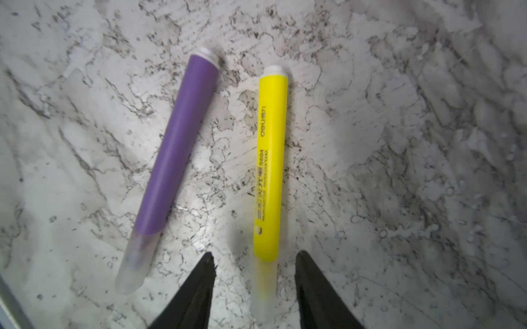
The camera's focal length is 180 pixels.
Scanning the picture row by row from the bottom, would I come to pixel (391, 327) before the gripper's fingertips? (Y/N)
Y.

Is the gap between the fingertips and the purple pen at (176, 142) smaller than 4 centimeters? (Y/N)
N

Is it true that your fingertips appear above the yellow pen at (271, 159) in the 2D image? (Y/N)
N.

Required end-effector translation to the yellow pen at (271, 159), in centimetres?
0.7 centimeters right, 4.5 centimeters up and 2.3 centimeters forward, relative to the hand.

